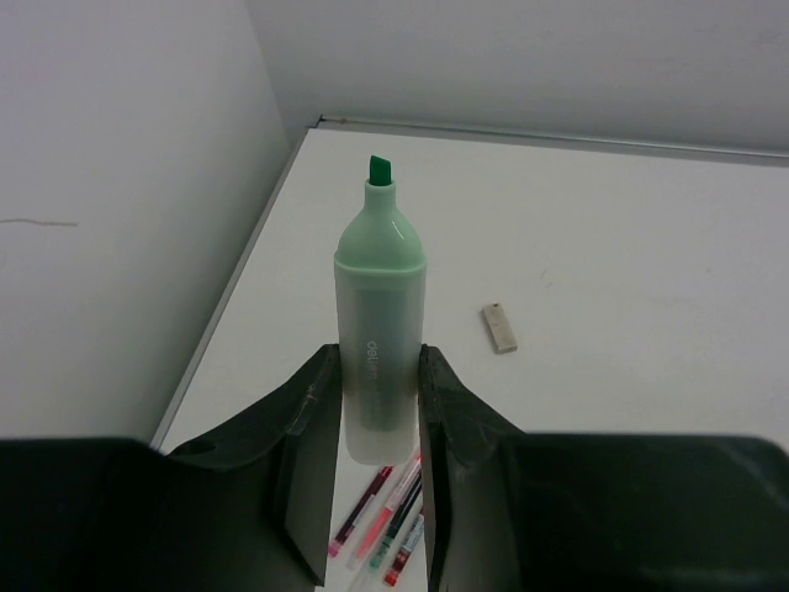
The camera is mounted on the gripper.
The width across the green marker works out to 2 cm.
